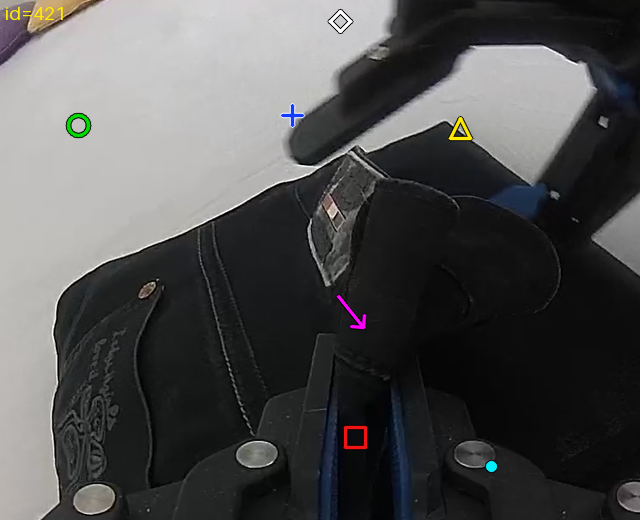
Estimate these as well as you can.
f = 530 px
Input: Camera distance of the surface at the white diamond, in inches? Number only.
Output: 19.5
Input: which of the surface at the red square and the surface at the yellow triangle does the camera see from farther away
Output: surface at the yellow triangle
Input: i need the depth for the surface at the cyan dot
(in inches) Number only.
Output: 2.9
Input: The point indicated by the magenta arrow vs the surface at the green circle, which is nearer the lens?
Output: point indicated by the magenta arrow
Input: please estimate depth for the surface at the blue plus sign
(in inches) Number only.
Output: 15.8
